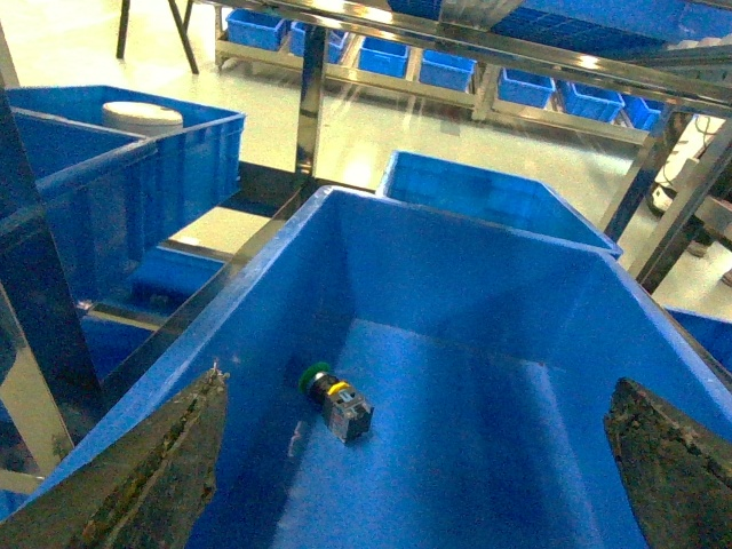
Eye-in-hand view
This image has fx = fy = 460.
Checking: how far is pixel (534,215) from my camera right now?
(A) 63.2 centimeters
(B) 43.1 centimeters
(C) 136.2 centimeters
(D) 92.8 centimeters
(D)
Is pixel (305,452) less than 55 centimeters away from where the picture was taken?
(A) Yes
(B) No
(A)
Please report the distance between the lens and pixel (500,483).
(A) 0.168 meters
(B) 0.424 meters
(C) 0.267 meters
(B)
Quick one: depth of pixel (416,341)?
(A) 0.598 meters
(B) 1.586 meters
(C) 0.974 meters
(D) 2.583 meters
(A)
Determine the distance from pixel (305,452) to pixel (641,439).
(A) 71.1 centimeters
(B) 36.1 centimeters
(B)
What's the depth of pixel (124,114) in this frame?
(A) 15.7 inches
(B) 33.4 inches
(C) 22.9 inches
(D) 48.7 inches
(B)
